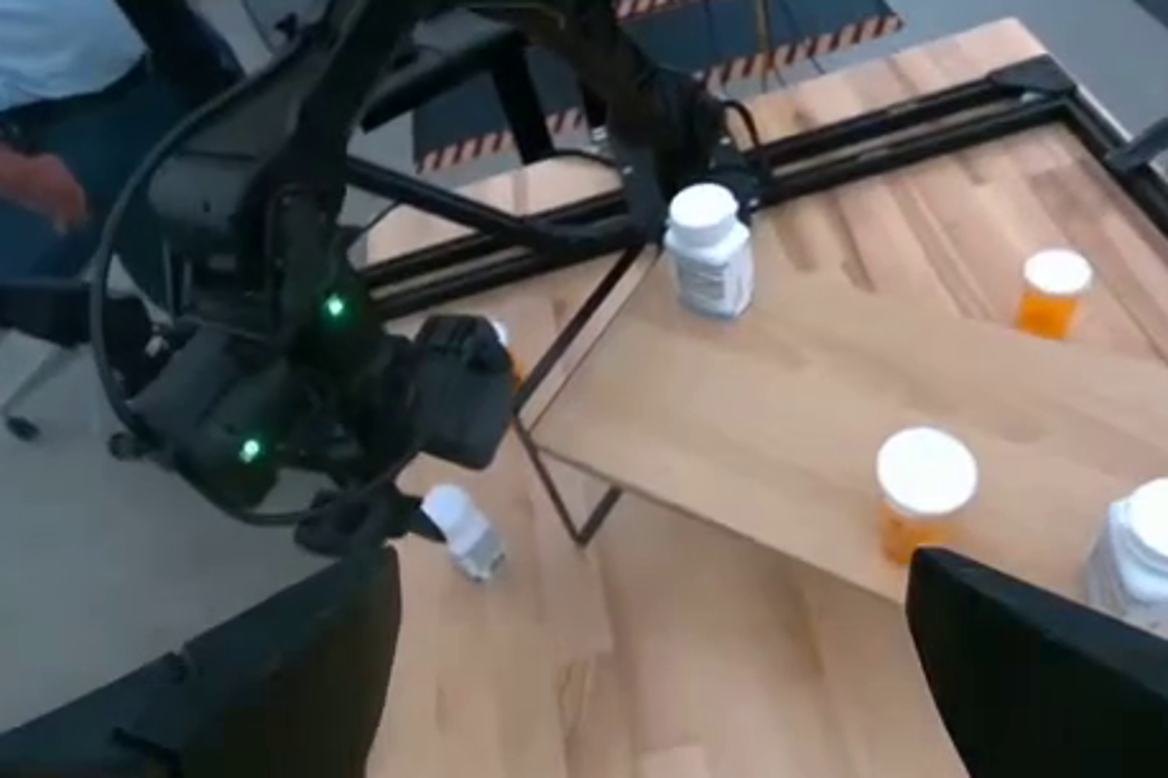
Q: If x increases rightward in the image, is the image x of the white-capped bottle located at (452, 496) minus the image x of the white bottle located at (707, 235) positive or negative?
A: negative
Q: Which way would a fan aimed from the white bottle located at (707, 235) at the white-capped bottle located at (452, 496) push the air, left or right as seen by the camera?
A: left
